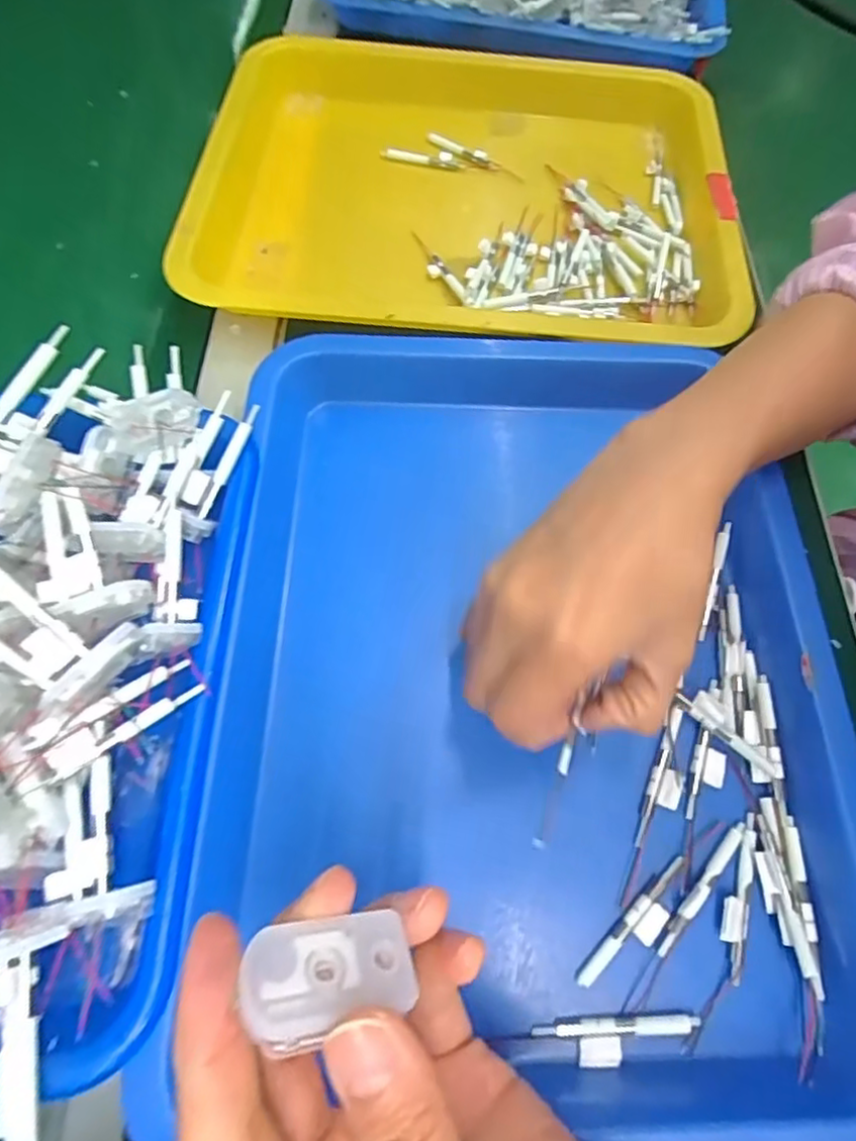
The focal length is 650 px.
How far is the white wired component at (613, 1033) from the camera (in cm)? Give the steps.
Edge pixels: (530, 1035), (700, 1028)
True span: about 6.1 cm
Apparent span = sqrt((700 - 530)^2 + (1035 - 1028)^2) = 170 px
Distance from the camera = focal length * true span / apparent span = 650 * 6.1 / 170 = 23.3 cm
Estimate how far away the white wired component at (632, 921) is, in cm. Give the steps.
Edge pixels: (683, 858), (580, 987)
True span: about 6.3 cm
Apparent span = sqrt((683 - 580)^2 + (987 - 858)^2) = 165 px
Distance from the camera = focal length * true span / apparent span = 650 * 6.3 / 165 = 24.8 cm
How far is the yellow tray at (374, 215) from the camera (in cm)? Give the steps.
Edge pixels: (168, 237), (754, 289)
True span: about 39.4 cm
Apparent span = sqrt((754 - 168)^2 + (289 - 237)^2) = 588 px
Distance from the camera = focal length * true span / apparent span = 650 * 39.4 / 588 = 43.6 cm
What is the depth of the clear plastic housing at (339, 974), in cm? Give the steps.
Edge pixels: (237, 1002), (413, 961)
True span: about 3.9 cm
Apparent span = sqrt((413 - 237)^2 + (1002 - 961)^2) = 181 px
Distance from the camera = focal length * true span / apparent span = 650 * 3.9 / 181 = 14.0 cm
